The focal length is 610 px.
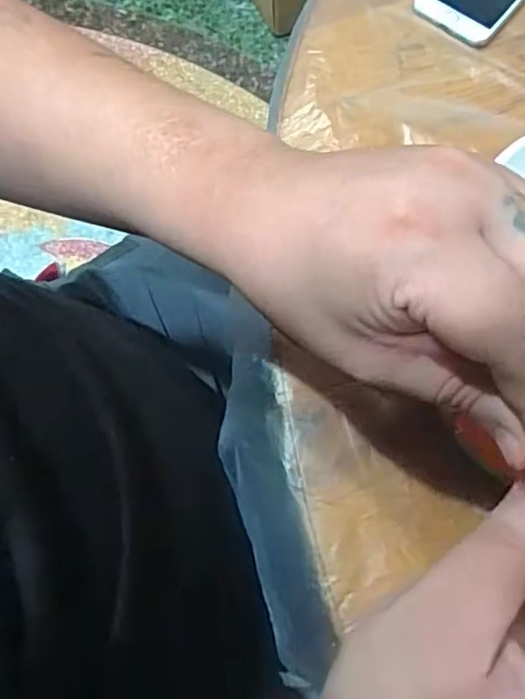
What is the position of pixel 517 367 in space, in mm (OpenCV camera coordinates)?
(71, 4, 166)

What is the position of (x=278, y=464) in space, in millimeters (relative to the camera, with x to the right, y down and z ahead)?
(11, 59, 345)

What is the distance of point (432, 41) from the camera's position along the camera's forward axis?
0.41 m

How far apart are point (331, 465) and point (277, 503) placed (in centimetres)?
3.5

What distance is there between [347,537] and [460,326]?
19.5cm

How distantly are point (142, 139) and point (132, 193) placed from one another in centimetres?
2.3

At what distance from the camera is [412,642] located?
197mm

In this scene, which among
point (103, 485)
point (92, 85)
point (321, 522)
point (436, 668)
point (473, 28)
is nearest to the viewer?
point (436, 668)

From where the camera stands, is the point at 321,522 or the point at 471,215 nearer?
the point at 471,215

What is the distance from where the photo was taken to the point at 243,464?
36.9 centimetres

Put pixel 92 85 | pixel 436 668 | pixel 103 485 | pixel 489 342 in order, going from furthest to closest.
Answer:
pixel 103 485
pixel 92 85
pixel 436 668
pixel 489 342

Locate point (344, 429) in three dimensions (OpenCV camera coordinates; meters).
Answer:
(0.047, 0.041, 0.341)

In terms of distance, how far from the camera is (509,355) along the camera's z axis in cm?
16.4

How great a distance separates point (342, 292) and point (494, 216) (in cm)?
4.9

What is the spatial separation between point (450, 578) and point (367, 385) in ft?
0.51

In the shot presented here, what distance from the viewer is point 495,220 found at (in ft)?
0.54

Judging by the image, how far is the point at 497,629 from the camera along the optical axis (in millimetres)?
186

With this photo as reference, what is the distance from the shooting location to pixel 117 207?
265 millimetres

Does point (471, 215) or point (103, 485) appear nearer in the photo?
point (471, 215)

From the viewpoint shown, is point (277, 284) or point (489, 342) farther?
point (277, 284)

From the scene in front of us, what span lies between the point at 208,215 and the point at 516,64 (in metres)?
0.32

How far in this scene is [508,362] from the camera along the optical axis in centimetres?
16.6

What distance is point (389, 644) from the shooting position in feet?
0.66
